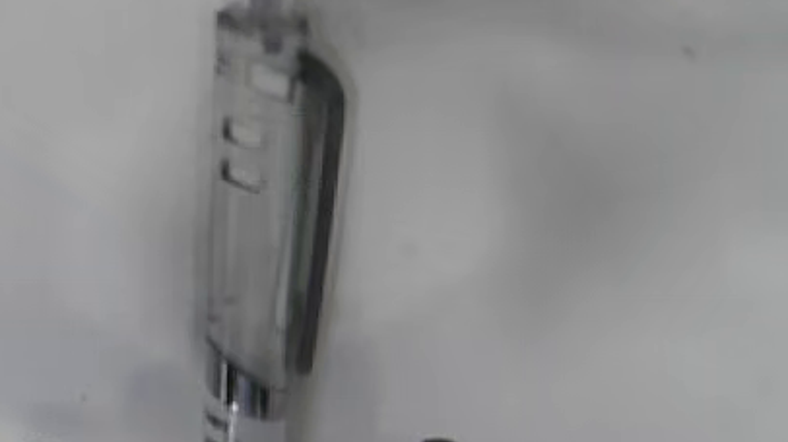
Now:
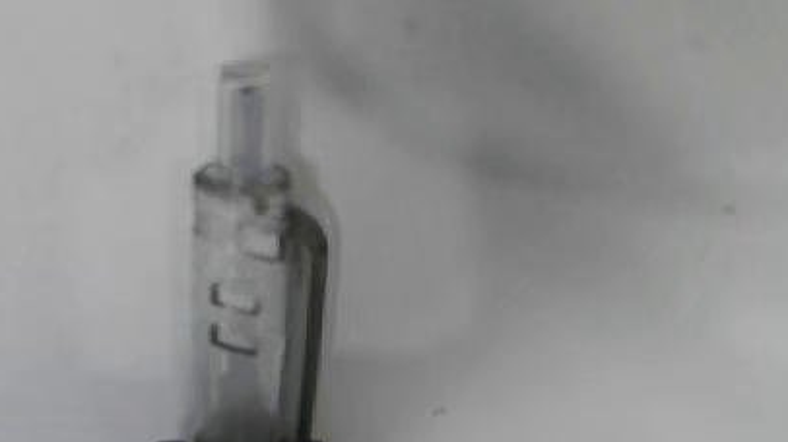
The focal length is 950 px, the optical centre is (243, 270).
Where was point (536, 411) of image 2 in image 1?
[520, 261]
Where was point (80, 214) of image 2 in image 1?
[74, 63]
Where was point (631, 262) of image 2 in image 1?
[614, 106]
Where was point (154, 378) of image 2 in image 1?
[149, 232]
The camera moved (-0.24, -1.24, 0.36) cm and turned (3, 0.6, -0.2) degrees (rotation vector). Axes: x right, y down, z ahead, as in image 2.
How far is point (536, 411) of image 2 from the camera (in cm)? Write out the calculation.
In image 1: (520, 261)
Lens distortion: small
Corrected for the turn = (520, 261) rotated by (-3, -0.6, 0.2) degrees = (509, 312)
Parallax in y = 312 - 411 = -99 px
Pixels from centre = 312 - 270 = 42 px
Depth = (focal length * move down - pixels from centre * move ahead) / parallax = (950 * (-1.24) - 42 * 0.36) / (-99) = (-1178 - 15.12) / (-99) = -1193.12 / (-99) = 12.1 cm
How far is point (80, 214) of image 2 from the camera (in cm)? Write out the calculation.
In image 1: (74, 63)
Lens distortion: small
Corrected for the turn = (74, 63) rotated by (-3, -0.6, 0.2) degrees = (66, 114)
Parallax in y = 114 - 214 = -100 px
Pixels from centre = 114 - 270 = -156 px
Depth = (focal length * move down - pixels from centre * move ahead) / parallax = (950 * (-1.24) - (-156) * 0.36) / (-100) = (-1178 - (-56.16)) / (-100) = -1121.84 / (-100) = 11.2 cm
